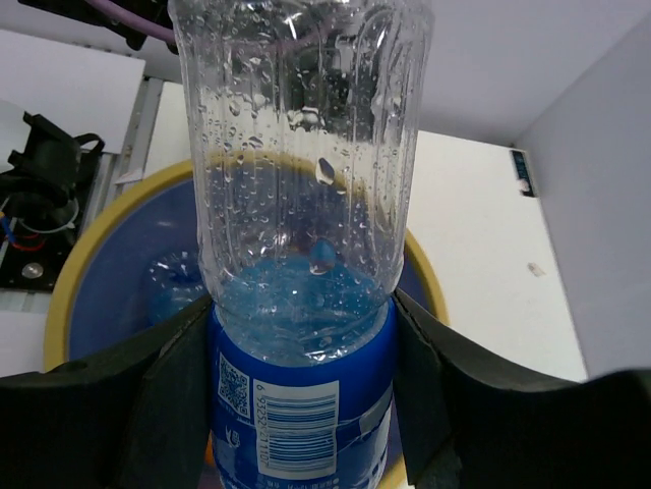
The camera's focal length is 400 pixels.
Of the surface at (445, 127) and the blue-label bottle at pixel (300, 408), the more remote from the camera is the surface at (445, 127).
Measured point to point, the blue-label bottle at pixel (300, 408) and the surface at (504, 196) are 73.8 centimeters apart.
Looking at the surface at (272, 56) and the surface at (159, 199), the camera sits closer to the surface at (272, 56).
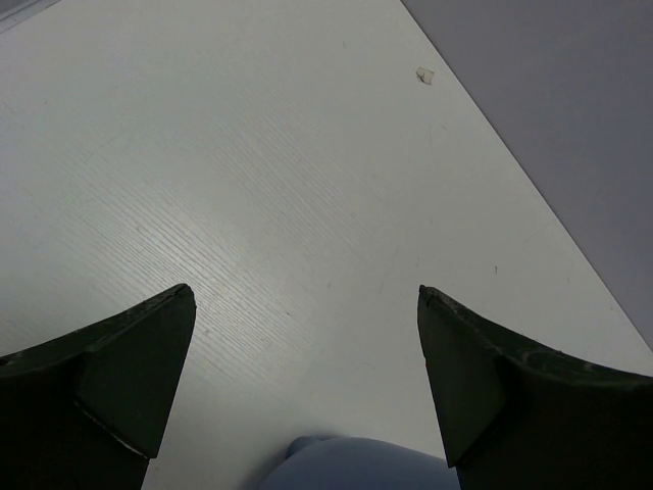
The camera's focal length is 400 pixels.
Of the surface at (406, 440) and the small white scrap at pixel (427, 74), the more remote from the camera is the small white scrap at pixel (427, 74).
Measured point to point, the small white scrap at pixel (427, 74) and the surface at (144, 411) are 51.4 centimeters apart.
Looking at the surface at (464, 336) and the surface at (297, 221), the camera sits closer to the surface at (464, 336).
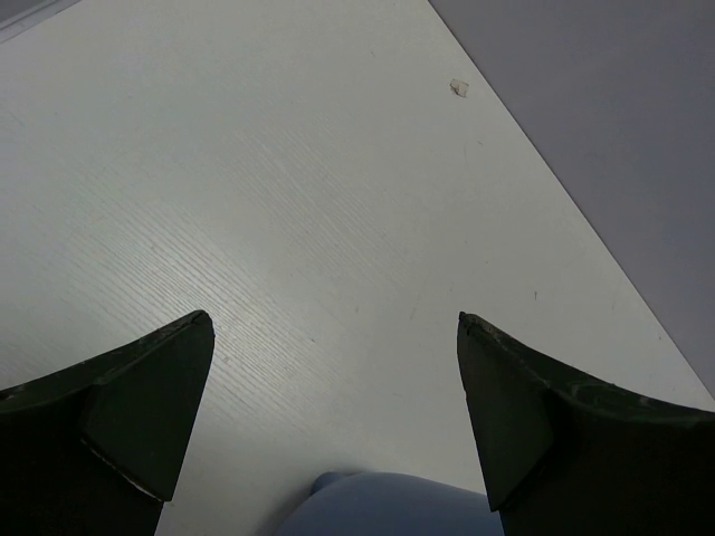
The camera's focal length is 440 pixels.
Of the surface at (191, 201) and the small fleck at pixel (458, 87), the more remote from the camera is the small fleck at pixel (458, 87).
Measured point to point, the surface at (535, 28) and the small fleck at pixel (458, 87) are 9.8 centimeters apart.
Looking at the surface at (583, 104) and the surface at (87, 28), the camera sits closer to the surface at (87, 28).
